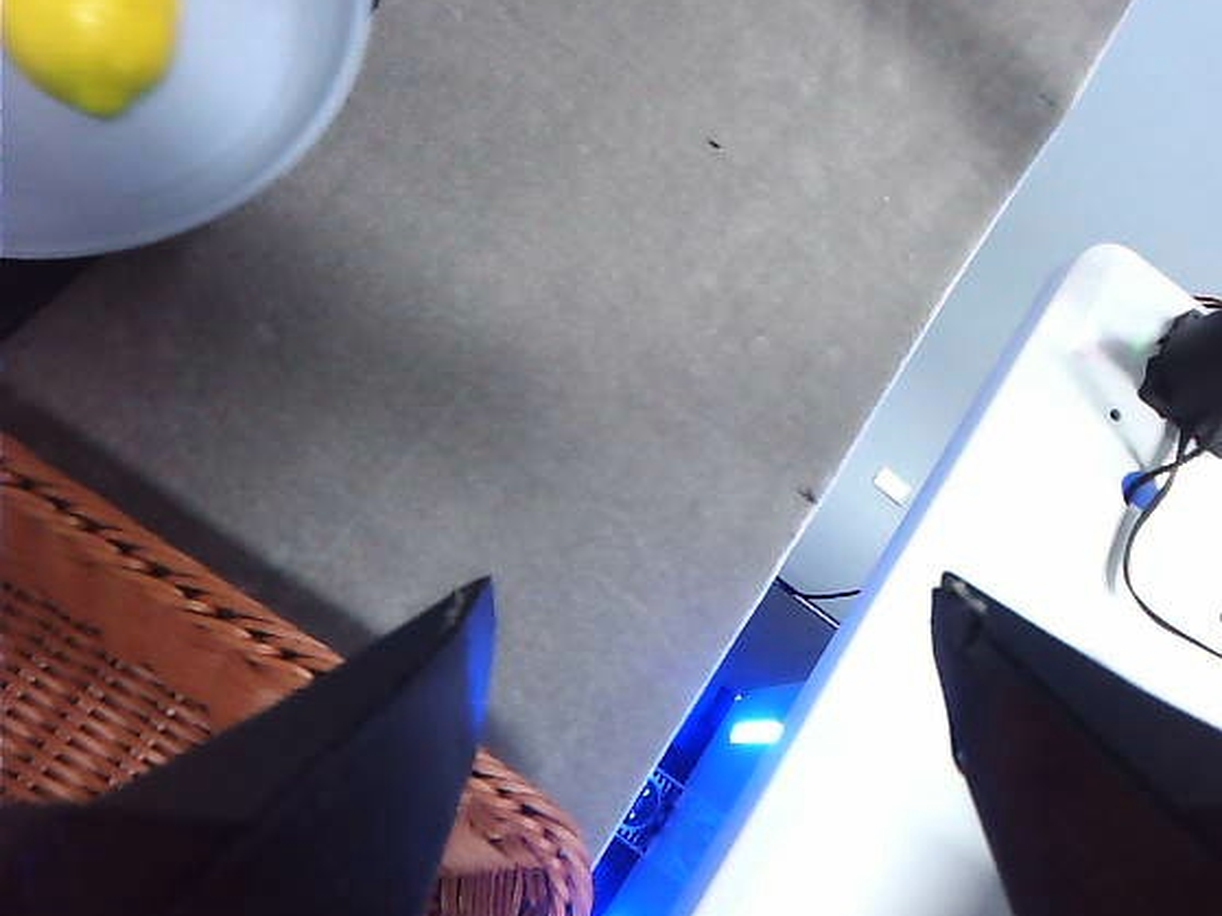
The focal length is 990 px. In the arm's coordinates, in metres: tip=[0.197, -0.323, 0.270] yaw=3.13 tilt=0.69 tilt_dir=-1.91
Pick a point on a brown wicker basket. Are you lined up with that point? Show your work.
Brown wicker basket: pixel (134, 652)
Going straight down, the gripper lands at: (541, 672)
Gap right in the picture ≈ -0.132 m
Gap up in the picture ≈ 0.006 m
Picture right, in the arm's axes = (cos(yaw), sin(yaw)) = (cos(3.13), sin(3.13)) = (-1.000, 0.012)
Picture up, in the arm's axes = (-sin(yaw), cos(yaw)) = (-0.012, -1.000)
Move = gap right × picture right + gap up × picture up = -0.132 × (-1.000, 0.012) + 0.006 × (-0.012, -1.000) = (0.132, -0.008) m
Target = tip + move = (0.197, -0.323) + (0.132, -0.008) = (0.329, -0.331) m
Distance to move = √(0.132² + (-0.008)²) = 0.132 m
Lined up (within 0.02 m)? 0.132 ≥ 0.02, so no
